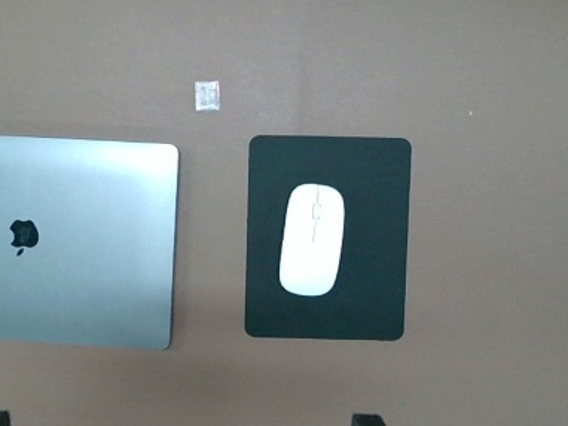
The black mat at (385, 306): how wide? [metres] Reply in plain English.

From the image, the width of the black mat at (385, 306) is estimated at 0.165 m.

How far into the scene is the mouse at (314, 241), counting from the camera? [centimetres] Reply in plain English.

The distance between the lens and the mouse at (314, 241) is 58.8 cm.

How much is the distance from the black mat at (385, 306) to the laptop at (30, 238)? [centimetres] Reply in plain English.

The vector from the black mat at (385, 306) to the laptop at (30, 238) has a length of 37.1 cm.

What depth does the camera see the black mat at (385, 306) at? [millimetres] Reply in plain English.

The z-distance from the camera to the black mat at (385, 306) is 590 mm.

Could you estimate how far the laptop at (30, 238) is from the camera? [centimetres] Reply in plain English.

From the viewpoint of this photo, the laptop at (30, 238) is 59.0 cm away.

